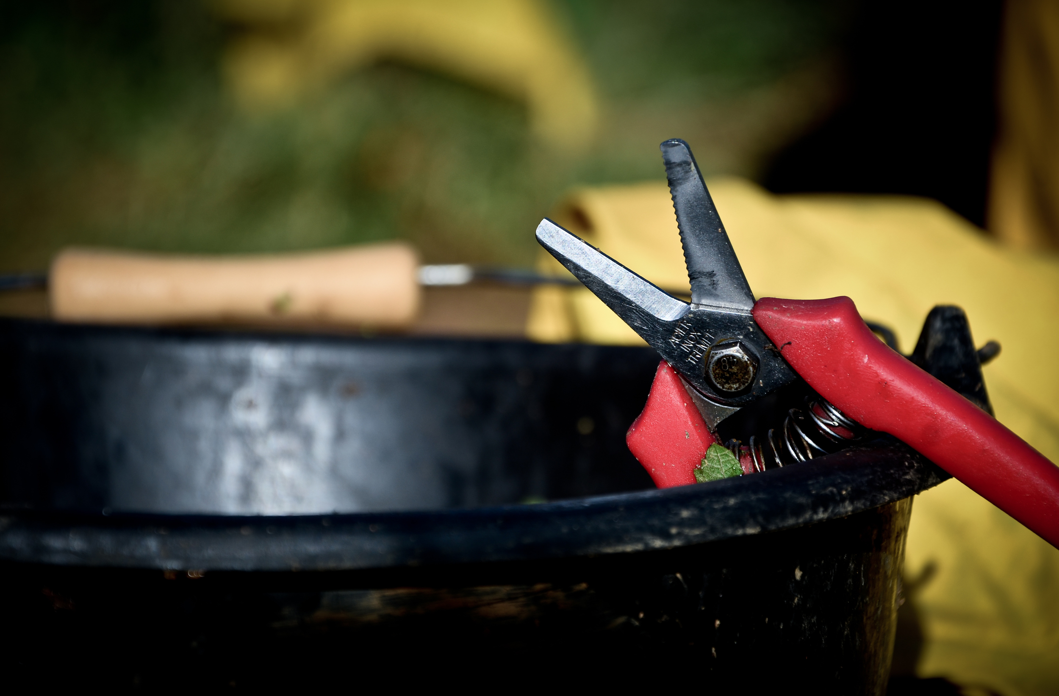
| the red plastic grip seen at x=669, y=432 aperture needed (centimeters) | 2 |
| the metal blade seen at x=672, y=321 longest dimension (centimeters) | 7 |
